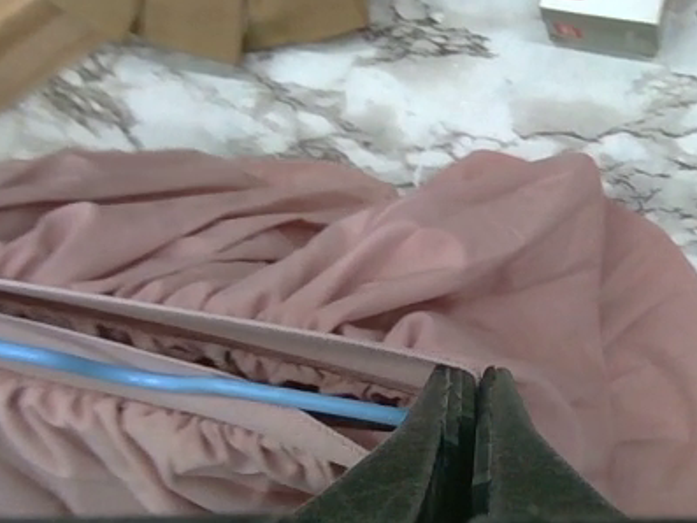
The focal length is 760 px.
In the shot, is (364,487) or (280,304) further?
(280,304)

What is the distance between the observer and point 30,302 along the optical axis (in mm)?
219

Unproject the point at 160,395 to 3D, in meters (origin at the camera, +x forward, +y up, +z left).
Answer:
(0.195, -0.032, 0.044)

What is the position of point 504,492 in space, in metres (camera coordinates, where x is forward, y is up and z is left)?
(0.082, -0.026, -0.017)

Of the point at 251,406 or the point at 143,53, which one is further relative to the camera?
the point at 143,53

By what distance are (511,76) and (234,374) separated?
241 millimetres

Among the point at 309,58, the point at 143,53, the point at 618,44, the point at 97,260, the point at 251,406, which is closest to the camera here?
the point at 251,406

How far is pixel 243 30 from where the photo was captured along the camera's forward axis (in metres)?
0.409

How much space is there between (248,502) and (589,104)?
0.824 ft

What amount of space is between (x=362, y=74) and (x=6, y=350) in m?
0.250

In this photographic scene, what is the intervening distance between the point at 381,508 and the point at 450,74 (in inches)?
13.14

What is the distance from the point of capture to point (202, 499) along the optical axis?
20.2 cm

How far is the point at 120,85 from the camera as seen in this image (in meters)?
0.467

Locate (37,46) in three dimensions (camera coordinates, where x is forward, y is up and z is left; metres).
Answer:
(0.458, 0.116, 0.164)

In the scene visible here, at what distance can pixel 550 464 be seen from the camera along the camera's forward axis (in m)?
0.089

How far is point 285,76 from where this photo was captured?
0.425 metres

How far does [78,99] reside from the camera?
0.477 m

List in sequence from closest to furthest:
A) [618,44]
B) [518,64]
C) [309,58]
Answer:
[618,44], [518,64], [309,58]

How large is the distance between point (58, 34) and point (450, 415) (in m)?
0.409

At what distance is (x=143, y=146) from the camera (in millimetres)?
454

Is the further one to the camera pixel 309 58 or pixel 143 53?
pixel 143 53

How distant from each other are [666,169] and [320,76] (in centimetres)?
18.7

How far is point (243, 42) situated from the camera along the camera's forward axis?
0.413 metres
